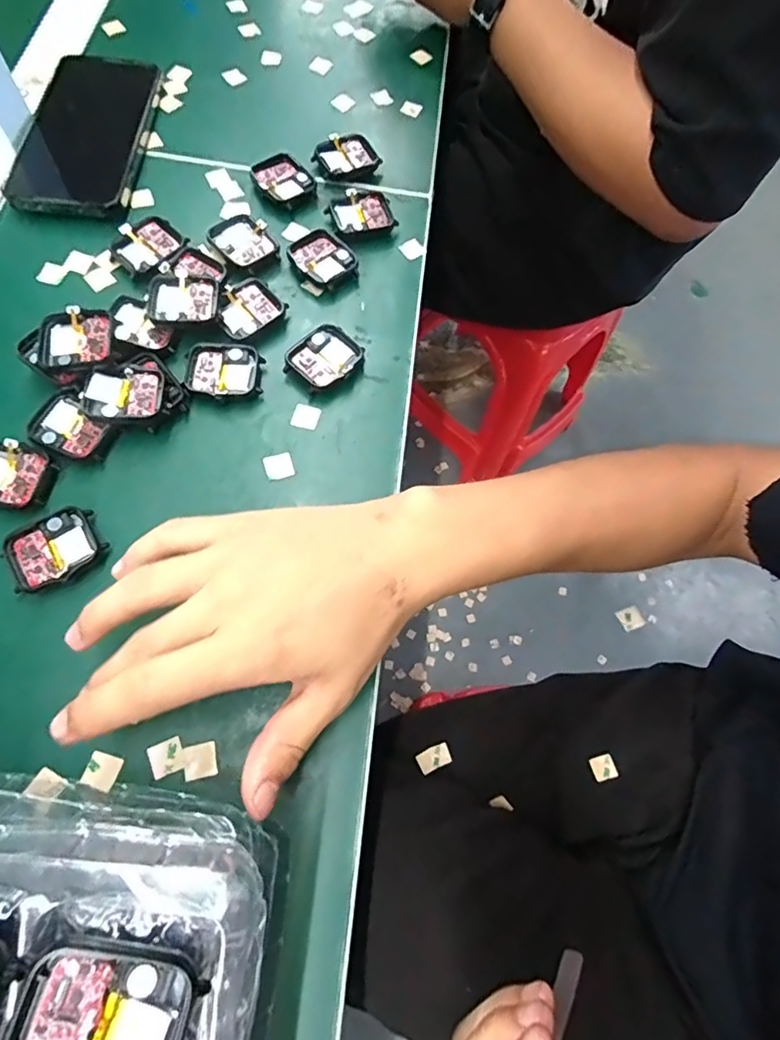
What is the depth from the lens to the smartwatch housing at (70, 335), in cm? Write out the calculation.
Edges: (39, 339), (111, 339)
Physical span across the line of sight ≈ 4.2 cm
Span in pixels = 111 − 39 = 72 px
Focal length ≈ 530 px
Distance = focal length × physical span / span in pixels = 530 × 4.2 / 72 = 30.9 cm
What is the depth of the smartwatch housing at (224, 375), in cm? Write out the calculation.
Edges: (186, 372), (261, 372)
Physical span across the line of sight ≈ 4.7 cm
Span in pixels = 261 − 186 = 75 px
Distance = focal length × physical span / span in pixels = 530 × 4.7 / 75 = 33.2 cm
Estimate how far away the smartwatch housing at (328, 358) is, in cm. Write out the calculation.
Edges: (300, 379), (350, 338)
Physical span across the line of sight ≈ 4.2 cm
Span in pixels = √((350 − 300)² + (379 − 338)²) = 65 px
Distance = focal length × physical span / span in pixels = 530 × 4.2 / 65 = 34.2 cm
